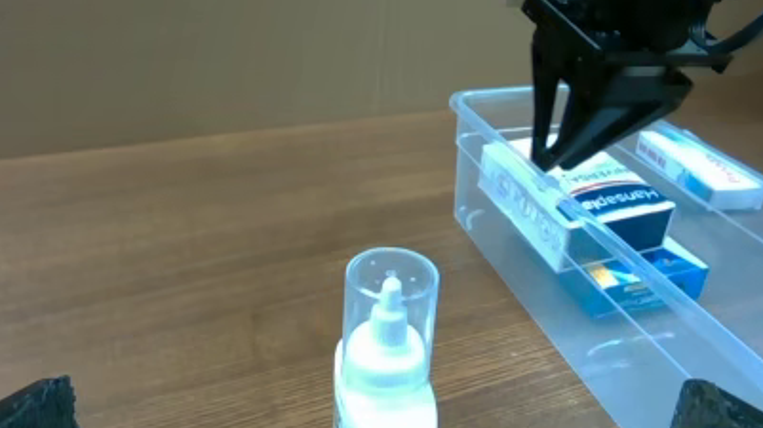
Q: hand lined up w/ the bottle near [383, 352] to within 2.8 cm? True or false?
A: false
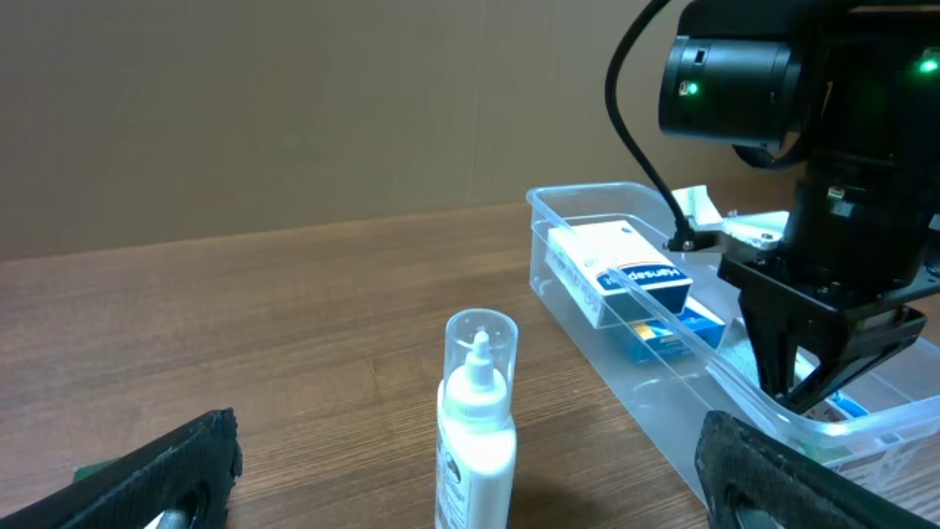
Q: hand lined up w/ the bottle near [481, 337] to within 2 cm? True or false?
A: false
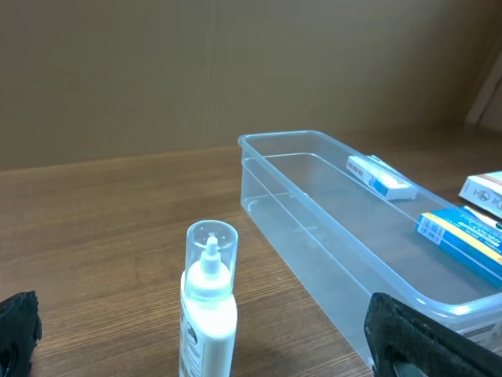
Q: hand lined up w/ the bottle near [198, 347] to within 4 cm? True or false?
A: false
